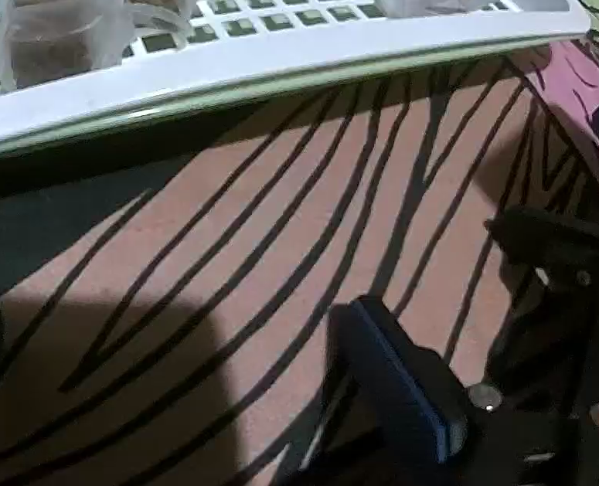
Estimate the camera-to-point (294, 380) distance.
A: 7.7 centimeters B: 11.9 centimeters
B
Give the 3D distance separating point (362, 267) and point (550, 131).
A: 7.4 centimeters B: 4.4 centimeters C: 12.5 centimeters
C
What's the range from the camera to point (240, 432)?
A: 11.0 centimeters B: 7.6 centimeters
A
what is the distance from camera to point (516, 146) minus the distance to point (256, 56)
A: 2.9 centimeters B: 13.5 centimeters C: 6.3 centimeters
C
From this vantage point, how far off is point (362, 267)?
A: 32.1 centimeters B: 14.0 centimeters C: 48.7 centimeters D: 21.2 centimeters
B
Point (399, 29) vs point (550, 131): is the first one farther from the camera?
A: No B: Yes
A
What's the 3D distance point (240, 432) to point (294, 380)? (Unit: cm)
1.9 centimeters
